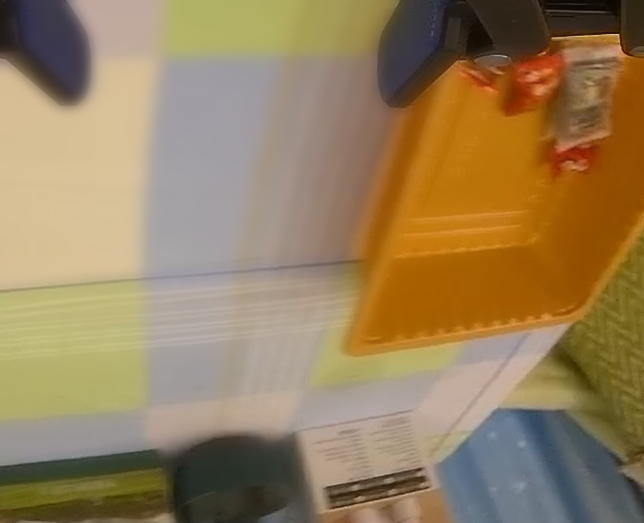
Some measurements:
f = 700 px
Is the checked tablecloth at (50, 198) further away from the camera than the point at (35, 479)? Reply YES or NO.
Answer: NO
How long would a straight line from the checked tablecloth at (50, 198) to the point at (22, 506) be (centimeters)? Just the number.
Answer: 35.6
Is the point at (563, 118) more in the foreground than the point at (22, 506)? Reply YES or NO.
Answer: YES
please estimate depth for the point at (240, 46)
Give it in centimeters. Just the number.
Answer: 34.8
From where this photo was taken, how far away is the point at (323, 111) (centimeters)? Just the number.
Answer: 40.0
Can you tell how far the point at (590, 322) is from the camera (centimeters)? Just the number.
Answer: 129.8
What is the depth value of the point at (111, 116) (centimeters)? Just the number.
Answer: 35.6
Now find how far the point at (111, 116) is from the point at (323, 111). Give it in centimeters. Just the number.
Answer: 12.0
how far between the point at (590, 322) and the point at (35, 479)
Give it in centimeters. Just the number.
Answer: 105.3
